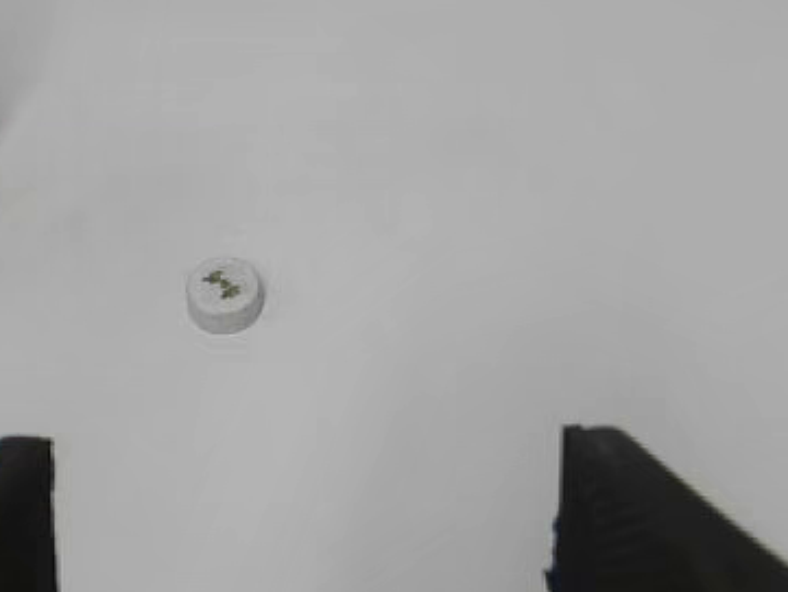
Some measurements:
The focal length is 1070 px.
Would the white cap at pixel (221, 289) make it through a 0.05 m-wide passage?
yes

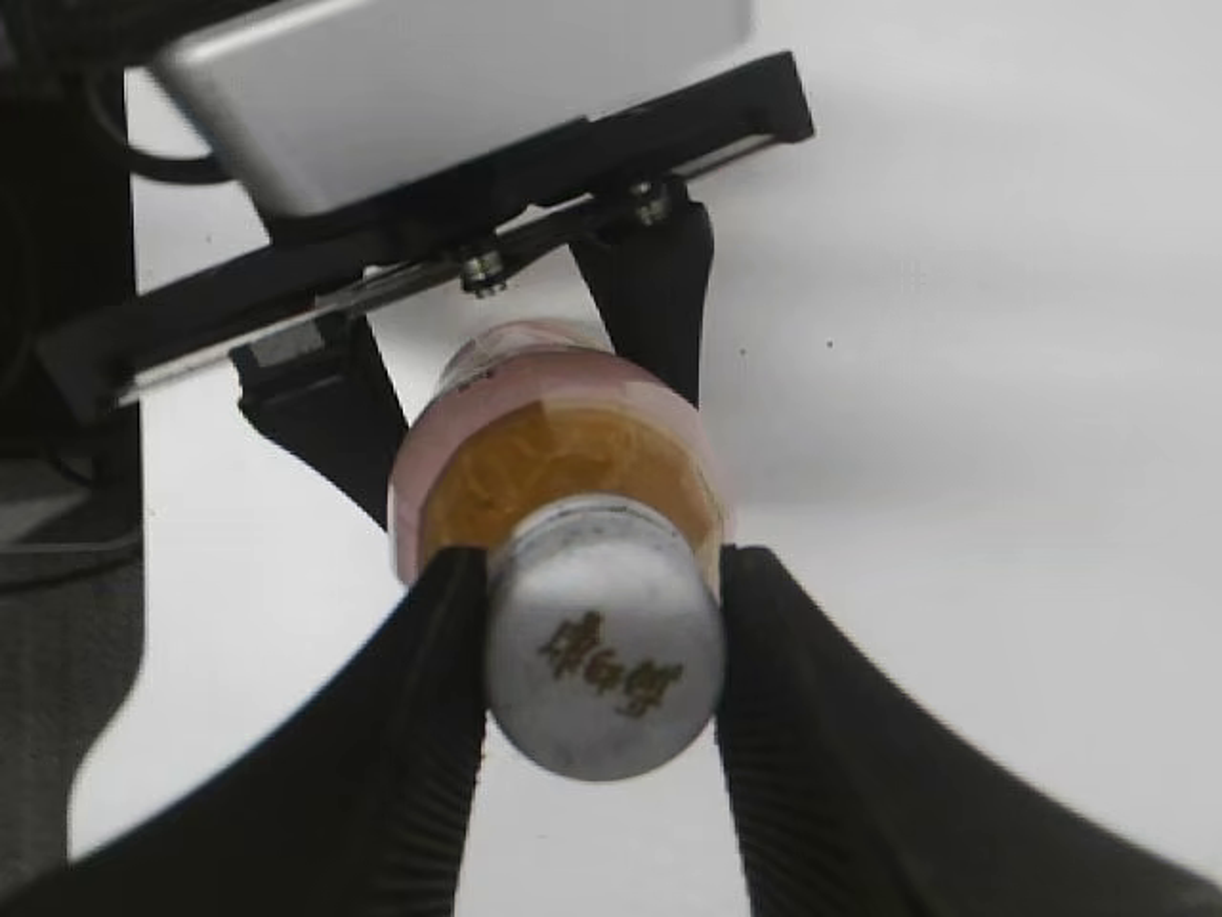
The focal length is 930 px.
Would the cap at pixel (604, 663) make it through a 0.054 m-wide passage?
yes

